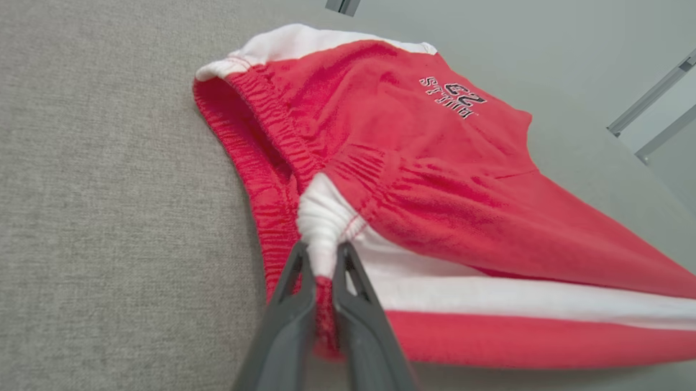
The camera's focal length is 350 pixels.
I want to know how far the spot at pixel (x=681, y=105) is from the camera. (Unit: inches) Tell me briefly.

In camera coordinates, the spot at pixel (x=681, y=105) has a depth of 40.0in.

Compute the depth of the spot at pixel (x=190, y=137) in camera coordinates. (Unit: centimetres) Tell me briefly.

In camera coordinates, the spot at pixel (x=190, y=137) has a depth of 18.0cm.

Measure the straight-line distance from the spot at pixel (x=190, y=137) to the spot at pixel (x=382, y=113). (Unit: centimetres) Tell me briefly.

The 3D distance between the spot at pixel (x=190, y=137) and the spot at pixel (x=382, y=113) comes to 12.4cm.

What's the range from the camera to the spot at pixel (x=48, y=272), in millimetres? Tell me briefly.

The distance between the lens and the spot at pixel (x=48, y=272) is 118mm.

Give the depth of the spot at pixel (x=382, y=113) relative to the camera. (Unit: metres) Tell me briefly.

Seen from the camera, the spot at pixel (x=382, y=113) lies at a depth of 0.243m.

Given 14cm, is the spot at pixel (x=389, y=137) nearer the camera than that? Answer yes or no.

No

